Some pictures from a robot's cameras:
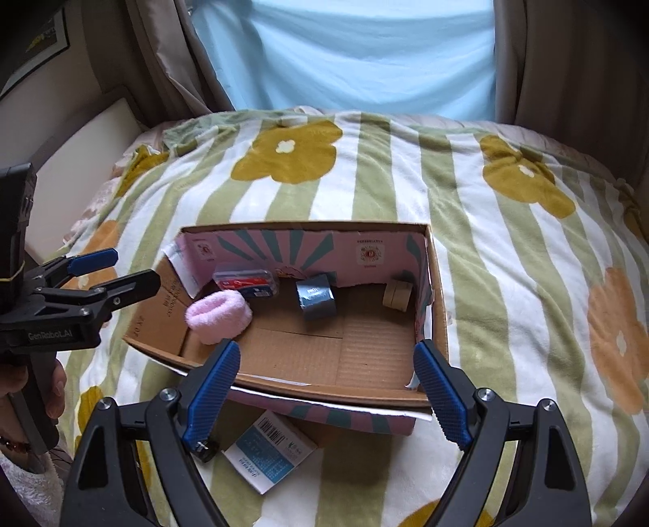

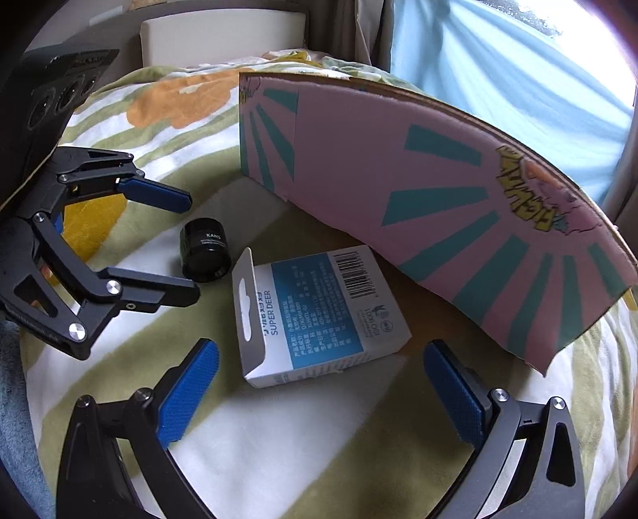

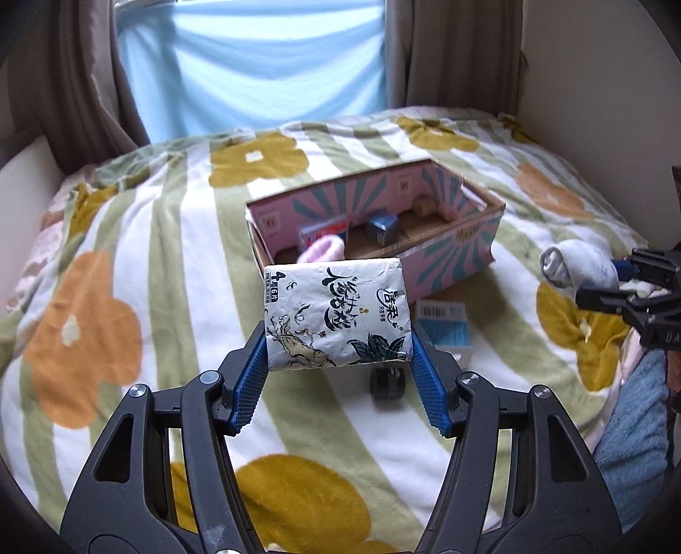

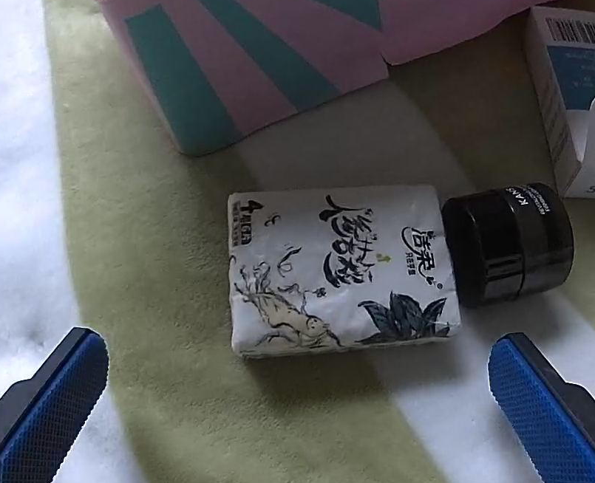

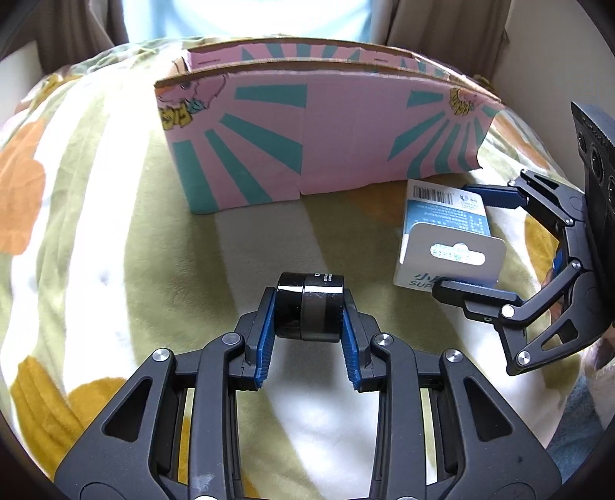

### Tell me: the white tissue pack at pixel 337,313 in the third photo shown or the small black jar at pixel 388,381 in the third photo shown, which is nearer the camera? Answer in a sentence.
The white tissue pack is in front.

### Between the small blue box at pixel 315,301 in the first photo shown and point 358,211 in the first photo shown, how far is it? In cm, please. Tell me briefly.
About 18 cm.

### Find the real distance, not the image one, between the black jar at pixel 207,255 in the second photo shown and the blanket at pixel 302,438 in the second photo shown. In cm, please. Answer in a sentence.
I get 12 cm.

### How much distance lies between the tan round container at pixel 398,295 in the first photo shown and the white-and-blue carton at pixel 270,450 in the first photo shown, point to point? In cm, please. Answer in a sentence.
I'd say 22 cm.

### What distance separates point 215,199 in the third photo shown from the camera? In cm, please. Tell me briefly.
45 cm.

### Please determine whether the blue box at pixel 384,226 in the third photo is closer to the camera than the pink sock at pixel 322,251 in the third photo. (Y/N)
N

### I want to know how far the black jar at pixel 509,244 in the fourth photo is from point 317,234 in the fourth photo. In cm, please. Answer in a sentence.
The distance is about 5 cm.

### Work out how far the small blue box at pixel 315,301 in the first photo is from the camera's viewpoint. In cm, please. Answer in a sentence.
Its depth is about 28 cm.

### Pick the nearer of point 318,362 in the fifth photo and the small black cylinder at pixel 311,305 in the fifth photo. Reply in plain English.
Closer: the small black cylinder at pixel 311,305 in the fifth photo

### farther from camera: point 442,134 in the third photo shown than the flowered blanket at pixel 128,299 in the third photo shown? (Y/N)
Y

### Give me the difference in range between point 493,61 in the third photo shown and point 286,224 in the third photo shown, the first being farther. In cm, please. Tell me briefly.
Roughly 49 cm.

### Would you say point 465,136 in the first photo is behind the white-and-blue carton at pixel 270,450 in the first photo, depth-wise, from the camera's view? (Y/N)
Y

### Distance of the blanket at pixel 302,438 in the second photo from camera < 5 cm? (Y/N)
N

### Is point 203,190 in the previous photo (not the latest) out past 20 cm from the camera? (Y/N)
N

